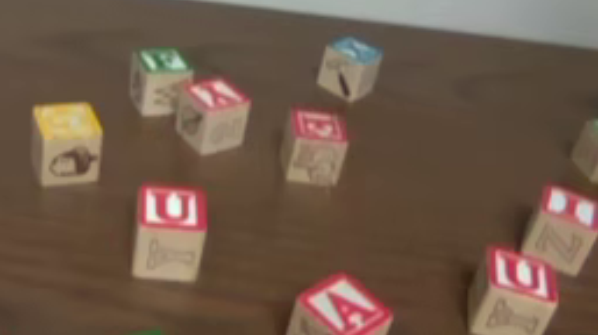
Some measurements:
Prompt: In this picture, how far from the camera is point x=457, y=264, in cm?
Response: 40.2 cm

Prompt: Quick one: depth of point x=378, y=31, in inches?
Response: 24.8 in

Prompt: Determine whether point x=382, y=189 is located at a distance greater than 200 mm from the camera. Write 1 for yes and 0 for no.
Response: 1

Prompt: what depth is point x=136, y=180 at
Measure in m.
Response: 0.397 m

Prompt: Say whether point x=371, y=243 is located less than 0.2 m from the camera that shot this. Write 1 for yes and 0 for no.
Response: 0

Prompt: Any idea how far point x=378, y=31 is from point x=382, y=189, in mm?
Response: 228 mm

